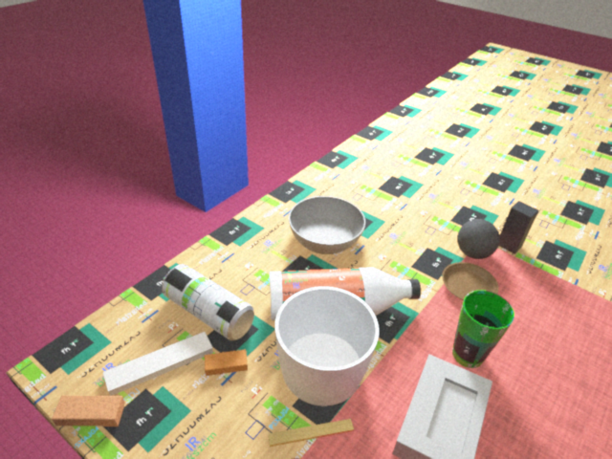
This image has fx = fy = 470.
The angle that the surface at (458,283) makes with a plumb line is 90 degrees.
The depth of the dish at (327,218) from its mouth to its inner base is 37 mm.
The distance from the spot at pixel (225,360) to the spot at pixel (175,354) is 66 mm.
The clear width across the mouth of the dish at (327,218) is 125 mm.
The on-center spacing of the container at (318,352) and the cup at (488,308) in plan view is 201 mm.
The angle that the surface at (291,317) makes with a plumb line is 5 degrees.
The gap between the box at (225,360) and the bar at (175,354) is 6 mm.
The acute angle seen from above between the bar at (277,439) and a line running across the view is 12 degrees.
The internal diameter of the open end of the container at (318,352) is 115 mm.
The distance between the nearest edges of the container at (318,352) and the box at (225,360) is 42 mm.
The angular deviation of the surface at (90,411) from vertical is 90 degrees.
